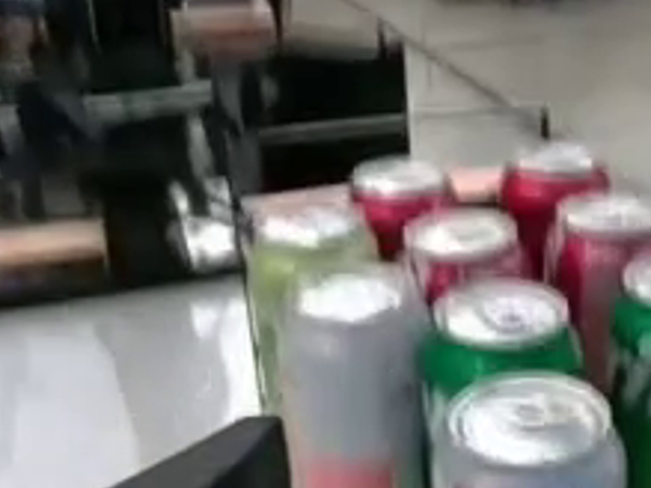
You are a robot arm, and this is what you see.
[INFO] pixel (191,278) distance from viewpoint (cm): 85.0
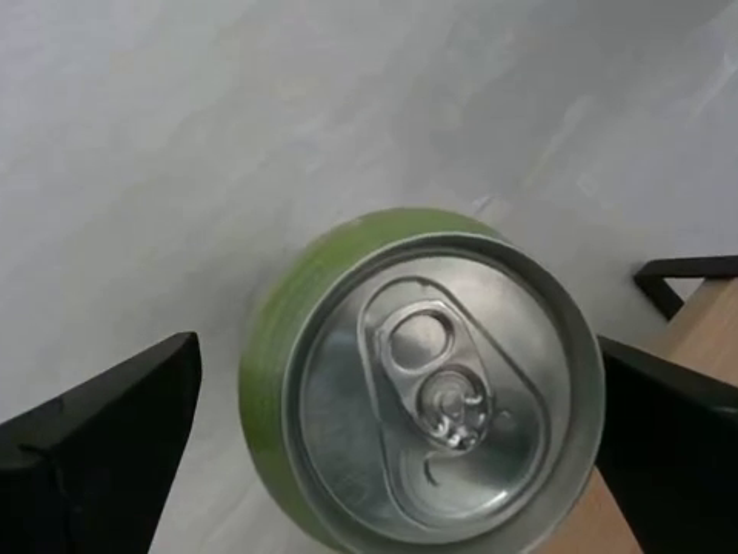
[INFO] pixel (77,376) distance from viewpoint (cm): 17.7
